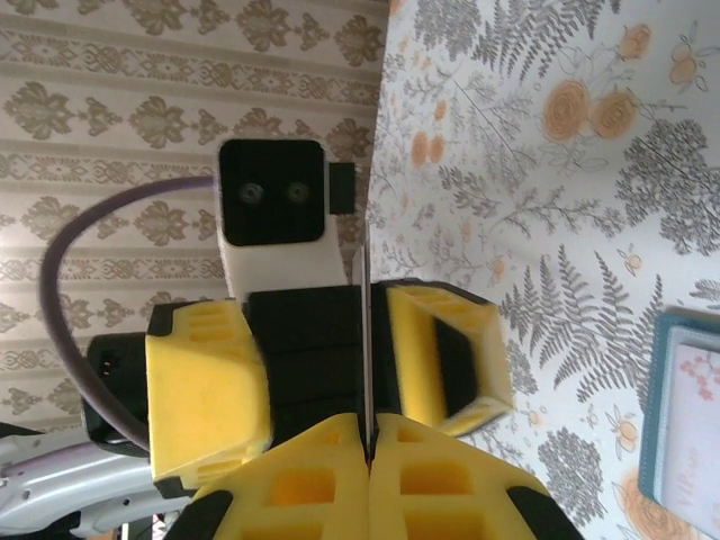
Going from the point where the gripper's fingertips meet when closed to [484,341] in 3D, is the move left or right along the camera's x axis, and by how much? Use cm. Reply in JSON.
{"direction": "right", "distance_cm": 2.9}

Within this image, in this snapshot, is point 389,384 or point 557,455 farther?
point 557,455

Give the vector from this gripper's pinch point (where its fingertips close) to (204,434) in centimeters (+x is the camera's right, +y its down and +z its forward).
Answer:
(-3.6, 0.1, 0.2)

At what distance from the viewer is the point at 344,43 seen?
62.9 cm

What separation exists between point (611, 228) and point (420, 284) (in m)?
0.166

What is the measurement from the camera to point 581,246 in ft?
0.947

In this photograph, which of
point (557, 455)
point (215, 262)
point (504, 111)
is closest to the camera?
point (557, 455)

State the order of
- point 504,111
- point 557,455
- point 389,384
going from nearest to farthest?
1. point 389,384
2. point 557,455
3. point 504,111

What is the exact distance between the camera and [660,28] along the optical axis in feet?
0.773

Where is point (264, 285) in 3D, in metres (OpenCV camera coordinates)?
(-0.040, 0.006, 0.178)

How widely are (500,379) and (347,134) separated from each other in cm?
61.1

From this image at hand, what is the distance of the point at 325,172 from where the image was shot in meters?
0.178

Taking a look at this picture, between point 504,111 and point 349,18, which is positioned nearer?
point 504,111

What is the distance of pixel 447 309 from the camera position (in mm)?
133

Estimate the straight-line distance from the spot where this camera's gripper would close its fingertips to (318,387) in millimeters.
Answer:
82

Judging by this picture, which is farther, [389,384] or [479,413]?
[389,384]

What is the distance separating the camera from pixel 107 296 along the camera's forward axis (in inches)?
25.40

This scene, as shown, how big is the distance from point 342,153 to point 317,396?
1.847 ft

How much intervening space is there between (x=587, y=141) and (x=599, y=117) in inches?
0.60

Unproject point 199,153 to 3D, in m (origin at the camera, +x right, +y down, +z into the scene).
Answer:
(-0.231, -0.164, 0.618)

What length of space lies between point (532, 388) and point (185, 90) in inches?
21.88

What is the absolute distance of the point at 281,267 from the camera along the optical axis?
17.9cm

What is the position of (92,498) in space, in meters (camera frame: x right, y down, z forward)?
(-0.194, 0.164, 0.311)

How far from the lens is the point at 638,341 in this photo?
0.251 metres

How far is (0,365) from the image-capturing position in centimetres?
63.0

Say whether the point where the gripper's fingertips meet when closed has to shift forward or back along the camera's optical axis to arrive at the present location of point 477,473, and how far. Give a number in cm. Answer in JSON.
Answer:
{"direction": "back", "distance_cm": 2.6}

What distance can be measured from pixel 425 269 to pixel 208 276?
0.366m
